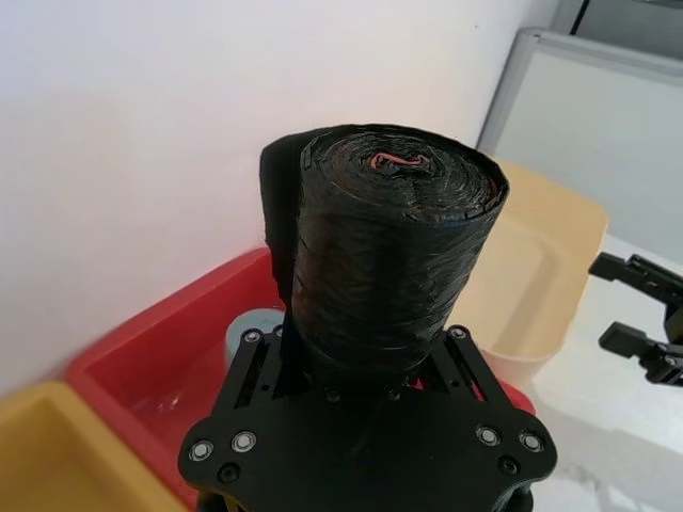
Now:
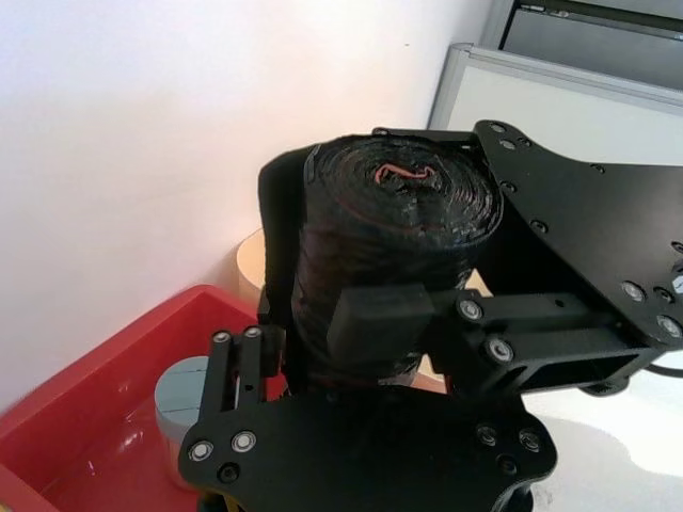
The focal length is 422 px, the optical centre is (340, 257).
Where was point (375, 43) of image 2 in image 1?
[445, 22]
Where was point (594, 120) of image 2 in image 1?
[671, 110]
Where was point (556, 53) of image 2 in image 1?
[633, 39]
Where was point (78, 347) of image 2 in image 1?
[160, 290]
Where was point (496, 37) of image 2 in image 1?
[569, 22]
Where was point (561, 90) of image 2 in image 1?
[636, 77]
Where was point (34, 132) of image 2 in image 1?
[146, 85]
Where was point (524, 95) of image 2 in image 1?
[594, 82]
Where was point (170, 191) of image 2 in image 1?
[248, 153]
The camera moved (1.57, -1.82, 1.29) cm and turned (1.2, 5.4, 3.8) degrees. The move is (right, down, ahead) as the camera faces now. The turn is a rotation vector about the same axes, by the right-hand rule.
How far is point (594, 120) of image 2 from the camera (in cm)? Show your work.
Match in image 1: (671, 110)
Lens distortion: small
Without the rotation = (671, 110) rotated by (-1.2, -5.4, -3.8) degrees = (600, 110)
Parallax in y = 110 - 120 = -10 px
Pixels from centre = 110 - 257 = -147 px
Depth = (focal length * move down - pixels from centre * move ahead) / parallax = (422 * (-1.82) - (-147) * 1.29) / (-10) = (-768.04 - (-189.63)) / (-10) = -578.41 / (-10) = 57.8 cm
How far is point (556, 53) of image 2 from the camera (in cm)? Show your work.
Match in image 1: (633, 39)
Lens distortion: small
Without the rotation = (633, 39) rotated by (-1.2, -5.4, -3.8) degrees = (561, 45)
Parallax in y = 45 - 53 = -8 px, too small to triangulate
Depth ≈ 62.5 cm
